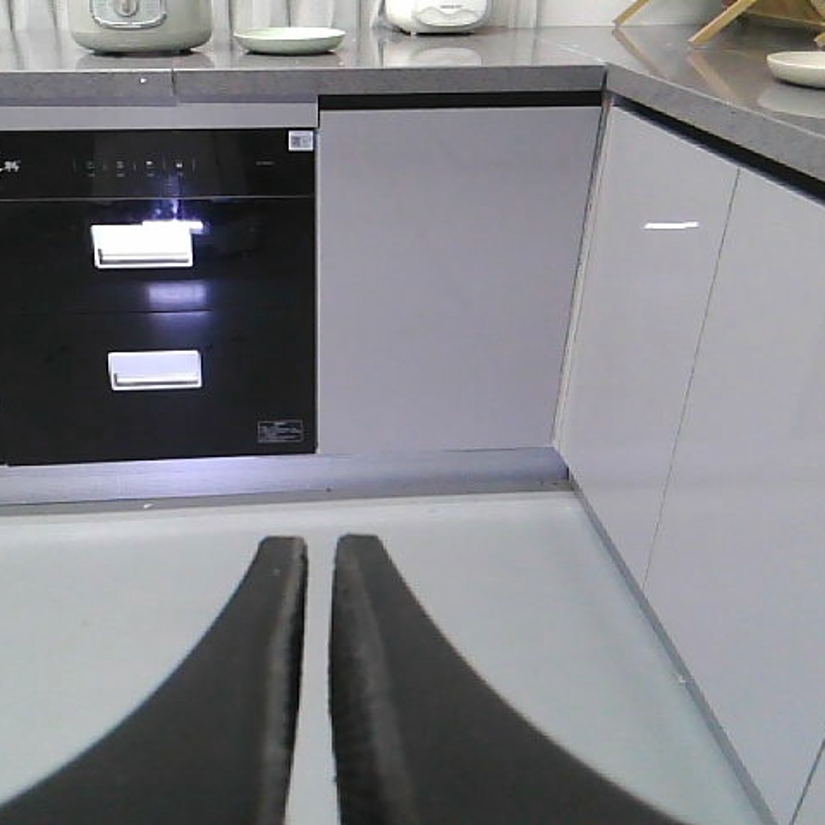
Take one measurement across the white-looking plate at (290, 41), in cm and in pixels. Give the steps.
Real span ≈ 17.3 cm
Opposite edges: (238, 41), (339, 41)
Span in pixels = 339 - 238 = 101 px
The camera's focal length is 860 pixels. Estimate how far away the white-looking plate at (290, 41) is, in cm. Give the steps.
Distance from the camera = focal length · real span / span in pixels = 860 · 17.3 / 101 = 147.3 cm
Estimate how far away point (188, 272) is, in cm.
148.0
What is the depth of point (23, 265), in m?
1.454
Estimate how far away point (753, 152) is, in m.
0.958
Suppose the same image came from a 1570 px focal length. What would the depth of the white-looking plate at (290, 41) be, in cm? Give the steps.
Distance from the camera = focal length · real span / span in pixels = 1570 · 17.3 / 101 = 268.9 cm
